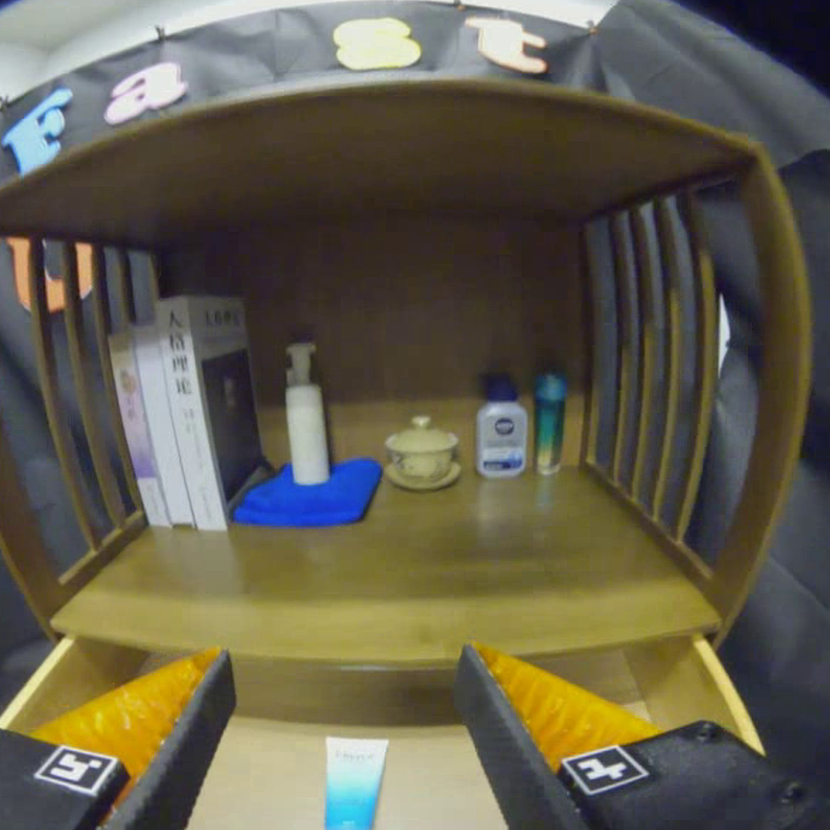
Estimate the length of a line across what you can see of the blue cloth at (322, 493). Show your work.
Real span ≈ 14.8 cm
Edge pixels: (239, 502), (375, 488)
Apparent span = sqrt((375 - 239)^2 + (502 - 488)^2) = 137 px
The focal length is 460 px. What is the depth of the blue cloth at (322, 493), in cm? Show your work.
Distance from the camera = focal length * real span / apparent span = 460 * 14.8 / 137 = 49.7 cm
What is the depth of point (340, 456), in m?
0.579
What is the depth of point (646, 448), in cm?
36.9
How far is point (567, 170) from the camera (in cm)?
24.3
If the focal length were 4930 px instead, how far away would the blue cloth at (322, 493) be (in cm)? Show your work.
Distance from the camera = focal length * real span / apparent span = 4930 * 14.8 / 137 = 532.6 cm
